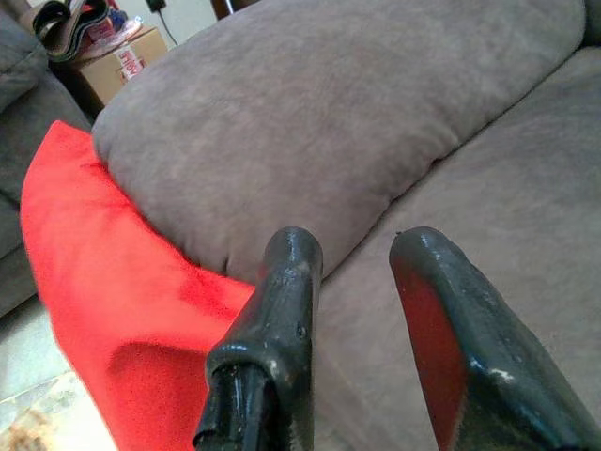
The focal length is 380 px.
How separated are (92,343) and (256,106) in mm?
197

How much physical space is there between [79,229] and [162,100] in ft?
0.400

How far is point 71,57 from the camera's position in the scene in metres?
0.843

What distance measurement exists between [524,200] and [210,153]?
0.246m

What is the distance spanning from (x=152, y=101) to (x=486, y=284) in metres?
0.303

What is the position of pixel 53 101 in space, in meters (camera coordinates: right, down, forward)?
(-0.490, -0.240, 0.746)

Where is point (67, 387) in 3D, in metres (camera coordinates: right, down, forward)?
(-0.500, 0.355, 0.808)

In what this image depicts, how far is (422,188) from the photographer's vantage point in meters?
0.341

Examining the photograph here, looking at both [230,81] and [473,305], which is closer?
[473,305]

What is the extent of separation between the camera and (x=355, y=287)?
306mm

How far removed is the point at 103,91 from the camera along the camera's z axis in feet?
3.062

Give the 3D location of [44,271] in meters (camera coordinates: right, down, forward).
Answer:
(-0.197, 0.038, 0.289)

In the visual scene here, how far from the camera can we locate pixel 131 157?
0.982 feet

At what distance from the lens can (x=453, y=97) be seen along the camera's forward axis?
34.6 centimetres

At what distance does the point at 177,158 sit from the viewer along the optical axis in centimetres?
28.1

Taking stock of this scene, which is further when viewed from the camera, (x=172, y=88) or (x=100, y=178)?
(x=100, y=178)

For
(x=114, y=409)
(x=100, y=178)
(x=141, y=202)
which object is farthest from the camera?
(x=100, y=178)

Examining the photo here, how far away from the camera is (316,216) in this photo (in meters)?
0.285

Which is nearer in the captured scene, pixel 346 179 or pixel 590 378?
pixel 590 378

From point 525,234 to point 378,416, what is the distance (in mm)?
174

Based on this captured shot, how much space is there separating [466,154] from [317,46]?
17.0 centimetres

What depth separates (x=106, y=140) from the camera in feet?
1.059

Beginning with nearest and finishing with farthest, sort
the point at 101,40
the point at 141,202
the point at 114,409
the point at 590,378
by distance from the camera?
the point at 590,378 → the point at 114,409 → the point at 141,202 → the point at 101,40
